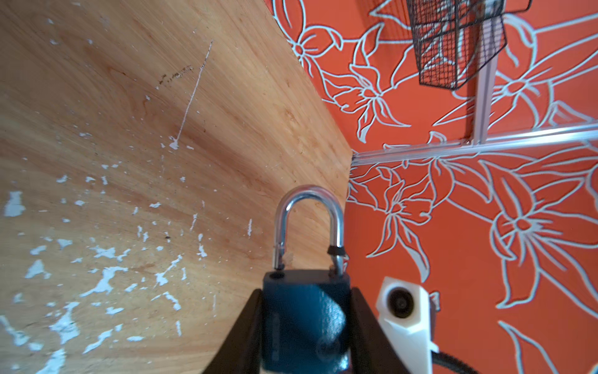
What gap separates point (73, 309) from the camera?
0.647 ft

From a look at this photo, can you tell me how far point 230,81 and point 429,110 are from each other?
1.833ft

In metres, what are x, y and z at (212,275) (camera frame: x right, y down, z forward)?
(-0.137, 0.134, 0.313)

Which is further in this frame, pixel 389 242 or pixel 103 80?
pixel 389 242

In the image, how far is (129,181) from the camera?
0.237m

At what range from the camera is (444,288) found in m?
0.550

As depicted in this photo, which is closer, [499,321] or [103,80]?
[103,80]

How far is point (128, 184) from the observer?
9.31 inches

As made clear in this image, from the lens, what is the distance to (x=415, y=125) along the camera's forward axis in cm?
67.5

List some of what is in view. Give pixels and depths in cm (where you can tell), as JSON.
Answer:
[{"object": "blue padlock", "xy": [304, 320]}, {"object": "shackle", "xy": [307, 194], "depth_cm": 9.5}, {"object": "worktop", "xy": [129, 129], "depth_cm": 24.1}]

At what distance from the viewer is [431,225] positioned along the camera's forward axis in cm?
63.3

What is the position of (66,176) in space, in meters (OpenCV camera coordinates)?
(-0.226, -0.003, 0.199)

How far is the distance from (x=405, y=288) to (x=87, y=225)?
0.303 meters

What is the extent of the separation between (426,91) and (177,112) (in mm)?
593

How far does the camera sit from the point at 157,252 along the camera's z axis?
25.6 cm

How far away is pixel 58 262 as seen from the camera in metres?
0.191

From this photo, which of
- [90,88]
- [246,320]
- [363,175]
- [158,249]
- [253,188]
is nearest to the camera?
[246,320]

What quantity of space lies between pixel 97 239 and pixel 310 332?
25.8cm
